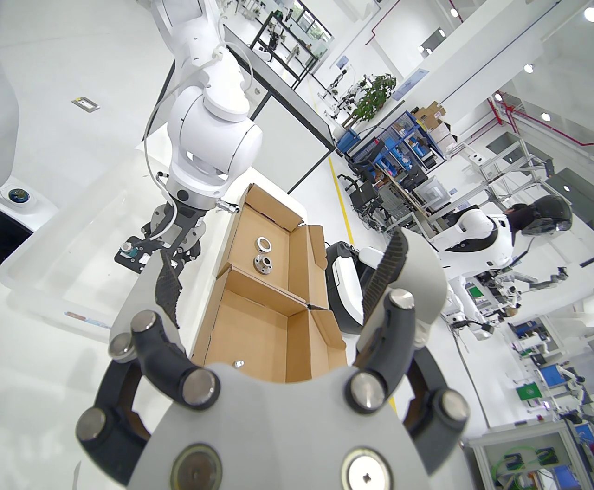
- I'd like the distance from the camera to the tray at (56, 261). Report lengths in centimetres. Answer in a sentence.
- The tray at (56, 261) appears at a camera distance of 31.3 cm.
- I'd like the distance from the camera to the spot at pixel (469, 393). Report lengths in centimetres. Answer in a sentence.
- The spot at pixel (469, 393) appears at a camera distance of 292.6 cm.
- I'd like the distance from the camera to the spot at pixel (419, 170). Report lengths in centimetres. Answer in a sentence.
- The spot at pixel (419, 170) appears at a camera distance of 410.0 cm.
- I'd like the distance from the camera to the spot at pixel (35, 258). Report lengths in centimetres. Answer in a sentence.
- The spot at pixel (35, 258) appears at a camera distance of 29.7 cm.
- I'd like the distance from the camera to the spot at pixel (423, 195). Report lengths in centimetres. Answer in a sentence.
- The spot at pixel (423, 195) appears at a camera distance of 424.4 cm.
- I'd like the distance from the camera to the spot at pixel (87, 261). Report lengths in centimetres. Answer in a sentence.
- The spot at pixel (87, 261) appears at a camera distance of 34.0 cm.
